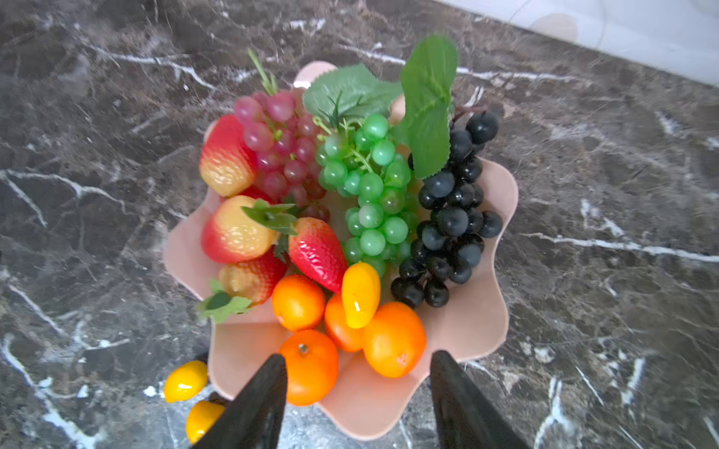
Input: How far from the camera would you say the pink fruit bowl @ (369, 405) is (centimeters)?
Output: 15.8 cm
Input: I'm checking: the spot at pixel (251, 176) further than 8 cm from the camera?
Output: Yes
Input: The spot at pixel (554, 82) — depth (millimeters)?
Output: 275 mm
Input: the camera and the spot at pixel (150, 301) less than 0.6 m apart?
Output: Yes
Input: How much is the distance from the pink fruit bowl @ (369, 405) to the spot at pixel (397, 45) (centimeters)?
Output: 33.4 cm
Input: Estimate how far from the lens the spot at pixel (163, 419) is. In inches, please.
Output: 8.7 in
